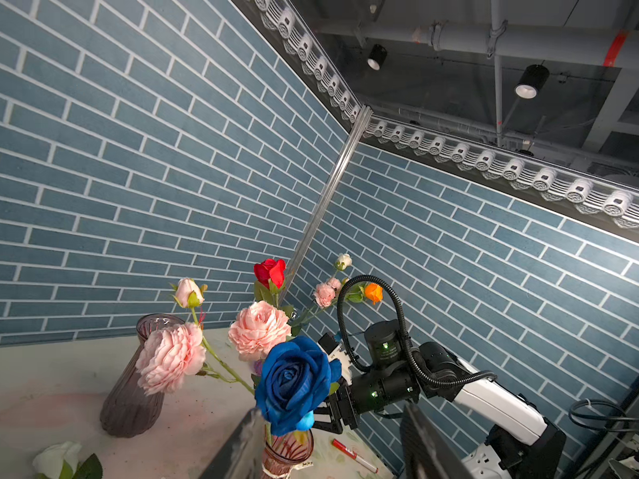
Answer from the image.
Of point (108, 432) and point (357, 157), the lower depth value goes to point (108, 432).
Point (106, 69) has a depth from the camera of 0.551 meters.
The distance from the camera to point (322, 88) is 0.916 meters.
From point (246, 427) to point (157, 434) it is 0.669 meters.
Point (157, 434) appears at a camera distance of 0.559 meters.
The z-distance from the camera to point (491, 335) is 0.728 meters.
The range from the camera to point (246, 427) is 0.079 meters.
